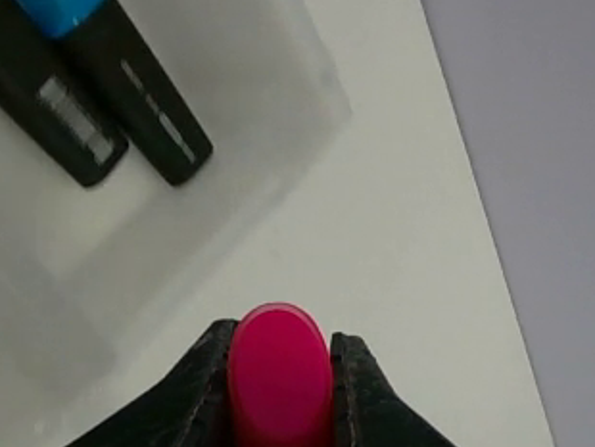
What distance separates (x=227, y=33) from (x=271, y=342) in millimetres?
161

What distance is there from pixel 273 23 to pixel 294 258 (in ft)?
0.485

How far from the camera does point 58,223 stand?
26.7 cm

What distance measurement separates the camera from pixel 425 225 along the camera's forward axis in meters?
0.422

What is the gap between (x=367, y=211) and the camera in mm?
386

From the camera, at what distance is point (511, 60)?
371 mm

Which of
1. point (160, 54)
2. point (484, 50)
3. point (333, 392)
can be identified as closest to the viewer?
point (333, 392)

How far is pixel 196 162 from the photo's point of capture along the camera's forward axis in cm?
28.8

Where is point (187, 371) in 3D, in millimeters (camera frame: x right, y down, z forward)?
(-17, 22, 113)

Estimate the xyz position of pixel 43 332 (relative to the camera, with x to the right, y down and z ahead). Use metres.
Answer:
(-0.091, 0.040, 0.272)

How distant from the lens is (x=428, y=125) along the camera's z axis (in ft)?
1.338

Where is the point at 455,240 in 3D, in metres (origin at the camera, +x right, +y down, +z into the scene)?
(0.094, 0.010, 0.446)

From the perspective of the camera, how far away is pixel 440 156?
420 mm

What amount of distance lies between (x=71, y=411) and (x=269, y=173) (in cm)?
11.9

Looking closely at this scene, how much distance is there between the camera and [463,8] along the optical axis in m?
0.371

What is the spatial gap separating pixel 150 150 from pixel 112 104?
0.024m

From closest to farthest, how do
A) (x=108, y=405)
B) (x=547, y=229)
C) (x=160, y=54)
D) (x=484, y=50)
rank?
(x=160, y=54) < (x=108, y=405) < (x=484, y=50) < (x=547, y=229)

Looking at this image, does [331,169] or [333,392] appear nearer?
[333,392]

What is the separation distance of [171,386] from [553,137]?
1.063 ft

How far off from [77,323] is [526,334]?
0.345 meters

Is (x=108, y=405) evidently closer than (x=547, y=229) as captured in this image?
Yes

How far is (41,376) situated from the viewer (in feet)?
0.903
